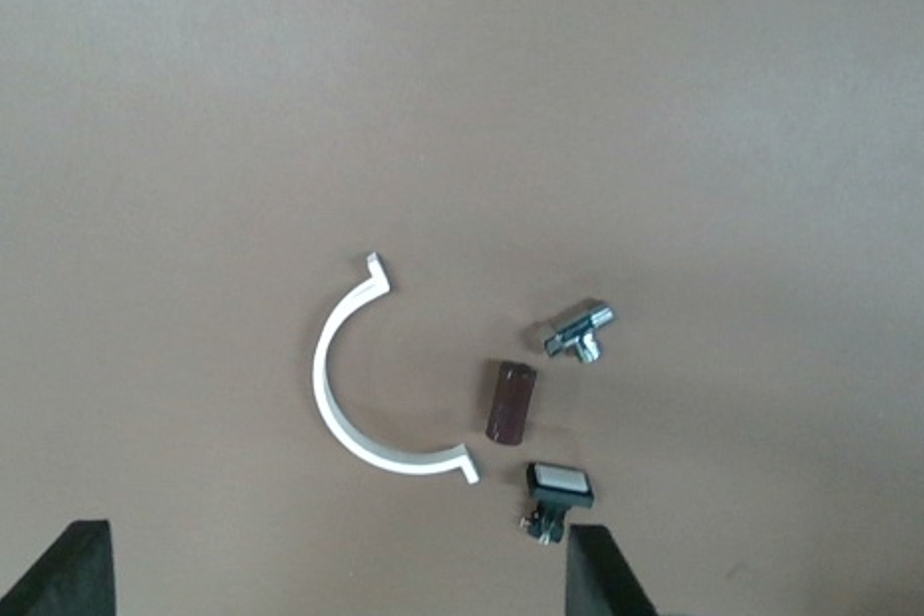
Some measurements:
Figure out if the end effector must move up or down in its own image frame to point at the white curved clamp seen at (374, 287). Answer in a sentence. Answer: In image space, the end effector points at the white curved clamp seen at (374, 287) after moving up.
fingertips to the white curved clamp seen at (374, 287), forward component along the approach axis only? Answer in a sentence. Answer: Projected onto the approach axis, the distance from the fingertips to the white curved clamp seen at (374, 287) comes to 42.9 cm.
